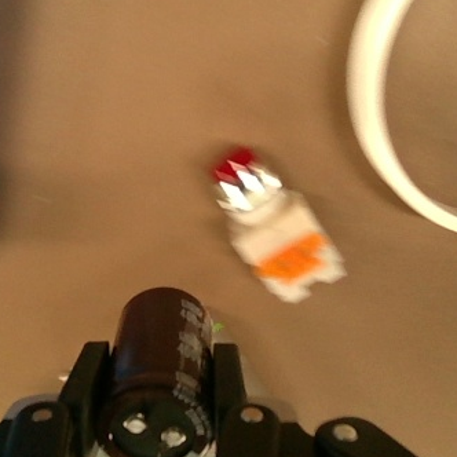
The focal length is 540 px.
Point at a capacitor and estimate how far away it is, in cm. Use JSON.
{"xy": [156, 413], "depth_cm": 12.5}
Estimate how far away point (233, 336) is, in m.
0.305
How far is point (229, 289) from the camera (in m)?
0.294
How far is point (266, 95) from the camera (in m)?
0.257
